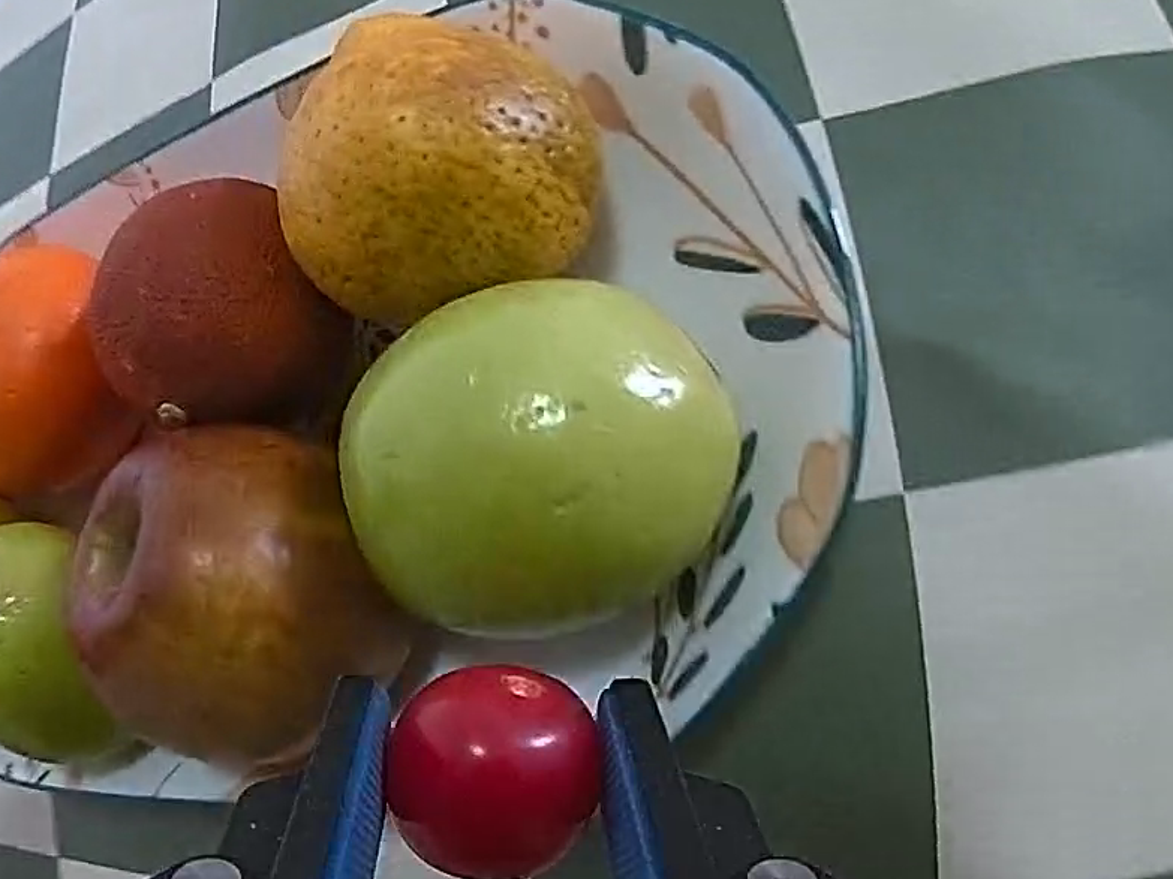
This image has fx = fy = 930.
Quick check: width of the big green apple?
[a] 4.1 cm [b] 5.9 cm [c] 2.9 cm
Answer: [b]
